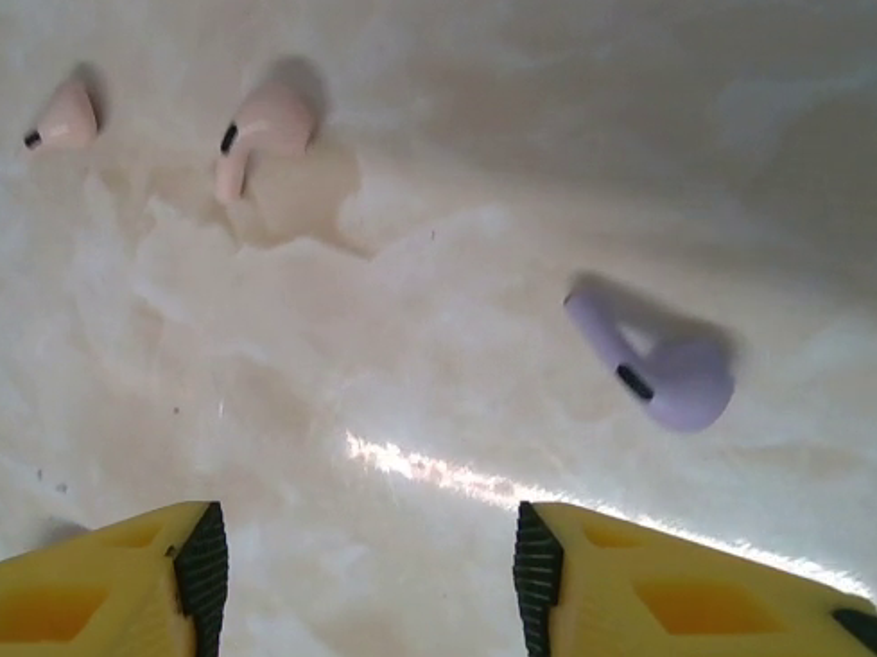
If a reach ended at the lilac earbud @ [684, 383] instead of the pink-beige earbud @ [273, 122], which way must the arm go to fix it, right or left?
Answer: Left.
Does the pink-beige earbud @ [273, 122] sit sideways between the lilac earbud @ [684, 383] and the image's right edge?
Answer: No.
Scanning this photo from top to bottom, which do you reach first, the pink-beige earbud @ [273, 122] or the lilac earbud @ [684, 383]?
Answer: The pink-beige earbud.
